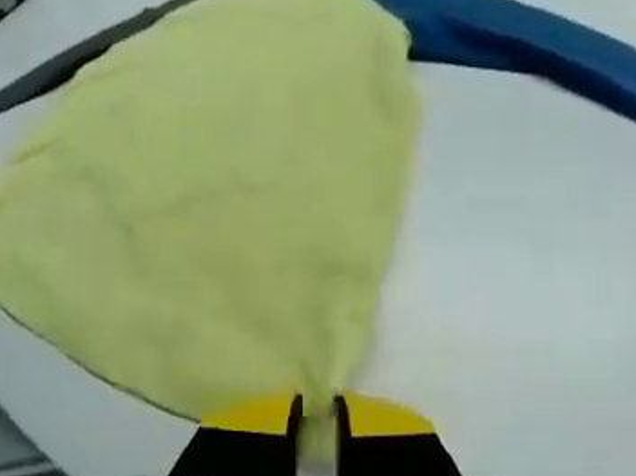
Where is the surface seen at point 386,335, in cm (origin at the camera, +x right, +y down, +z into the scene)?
(2.6, 3.8, 14.2)

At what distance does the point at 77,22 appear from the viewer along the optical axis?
1.625 ft

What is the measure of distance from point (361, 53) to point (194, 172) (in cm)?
13.4

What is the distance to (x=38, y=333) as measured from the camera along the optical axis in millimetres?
175

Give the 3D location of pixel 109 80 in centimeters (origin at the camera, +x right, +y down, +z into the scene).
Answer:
(-19.8, -14.8, 30.4)

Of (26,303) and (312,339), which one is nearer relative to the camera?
(312,339)

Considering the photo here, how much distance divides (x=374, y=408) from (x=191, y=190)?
0.154 m

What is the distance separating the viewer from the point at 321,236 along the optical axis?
0.170 m

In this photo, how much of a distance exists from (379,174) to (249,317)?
9.0 centimetres

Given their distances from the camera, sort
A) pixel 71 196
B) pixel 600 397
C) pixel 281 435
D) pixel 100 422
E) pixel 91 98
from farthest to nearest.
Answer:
pixel 91 98 → pixel 71 196 → pixel 100 422 → pixel 600 397 → pixel 281 435

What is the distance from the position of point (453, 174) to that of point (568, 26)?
0.627ft

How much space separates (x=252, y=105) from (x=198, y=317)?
13.9 cm

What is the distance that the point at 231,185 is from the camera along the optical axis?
0.652ft

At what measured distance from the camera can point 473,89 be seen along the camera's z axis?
204 millimetres

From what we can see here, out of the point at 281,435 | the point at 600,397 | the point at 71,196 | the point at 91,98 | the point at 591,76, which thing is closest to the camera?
the point at 281,435

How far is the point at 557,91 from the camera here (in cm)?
19.2

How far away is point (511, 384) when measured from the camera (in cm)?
12.1

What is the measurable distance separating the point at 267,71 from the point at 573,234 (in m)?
0.215

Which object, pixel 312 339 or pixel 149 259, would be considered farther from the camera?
pixel 149 259

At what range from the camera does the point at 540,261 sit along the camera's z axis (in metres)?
0.143

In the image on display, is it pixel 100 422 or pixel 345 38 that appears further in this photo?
pixel 345 38

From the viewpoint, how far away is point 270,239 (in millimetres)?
175

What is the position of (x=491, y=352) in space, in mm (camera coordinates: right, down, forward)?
(65, 44, 130)
